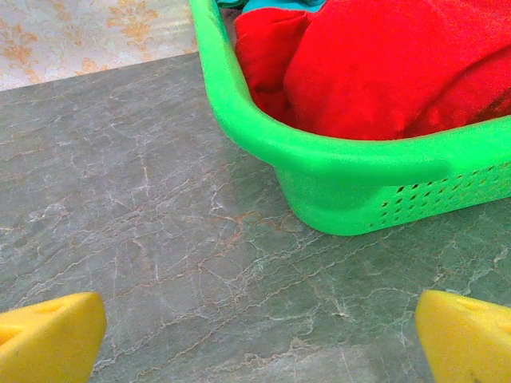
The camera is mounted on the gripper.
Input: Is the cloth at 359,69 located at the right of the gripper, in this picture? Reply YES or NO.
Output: YES
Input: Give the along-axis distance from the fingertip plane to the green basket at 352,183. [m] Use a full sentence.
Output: The remaining forward travel before the fingers are even with the green basket at 352,183 is 0.023 m.
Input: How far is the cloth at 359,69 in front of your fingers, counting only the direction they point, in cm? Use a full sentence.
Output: To be level with the cloth at 359,69, the gripper must still advance 8.2 cm.
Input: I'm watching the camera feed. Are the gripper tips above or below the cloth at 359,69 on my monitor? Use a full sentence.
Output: In the image, the gripper tips are below the cloth at 359,69.
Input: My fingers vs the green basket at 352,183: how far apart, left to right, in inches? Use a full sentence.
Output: To line the gripper up with the green basket at 352,183, it needs to move 1.2 in right.
